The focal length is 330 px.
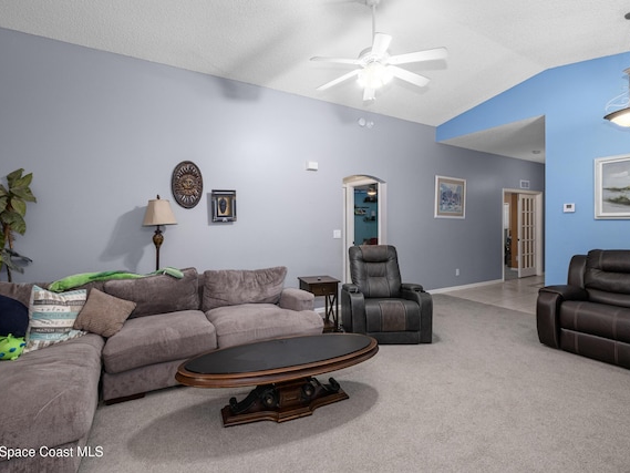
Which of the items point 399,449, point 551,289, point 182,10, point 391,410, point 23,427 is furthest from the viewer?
point 551,289

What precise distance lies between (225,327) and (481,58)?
427 centimetres

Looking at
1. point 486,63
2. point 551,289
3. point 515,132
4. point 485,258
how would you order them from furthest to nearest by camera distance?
1. point 485,258
2. point 515,132
3. point 486,63
4. point 551,289

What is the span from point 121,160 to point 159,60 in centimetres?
116

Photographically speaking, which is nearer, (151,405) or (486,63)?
(151,405)

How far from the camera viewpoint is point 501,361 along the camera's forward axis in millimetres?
3049

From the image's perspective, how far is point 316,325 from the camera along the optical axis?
10.0 feet

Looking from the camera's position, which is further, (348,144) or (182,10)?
(348,144)

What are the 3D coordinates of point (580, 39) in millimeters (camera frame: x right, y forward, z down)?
(2906, 3636, -2160)

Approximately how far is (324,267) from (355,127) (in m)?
2.17

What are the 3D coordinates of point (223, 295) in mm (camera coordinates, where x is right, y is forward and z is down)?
(-950, 3347, 603)

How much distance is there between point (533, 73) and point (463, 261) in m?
3.31

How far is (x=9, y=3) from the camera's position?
2.65 meters

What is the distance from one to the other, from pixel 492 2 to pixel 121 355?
14.3 feet

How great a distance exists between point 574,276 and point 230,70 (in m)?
4.49

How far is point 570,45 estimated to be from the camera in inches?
149

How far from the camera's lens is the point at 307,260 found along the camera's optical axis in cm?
460

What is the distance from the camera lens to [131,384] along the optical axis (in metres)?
2.35

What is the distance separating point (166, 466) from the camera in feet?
5.52

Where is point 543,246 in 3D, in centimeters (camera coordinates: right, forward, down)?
(562, 818, 24)

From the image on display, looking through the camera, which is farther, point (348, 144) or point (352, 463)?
point (348, 144)

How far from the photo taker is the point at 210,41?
3.29 metres

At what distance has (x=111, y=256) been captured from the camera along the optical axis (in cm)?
335
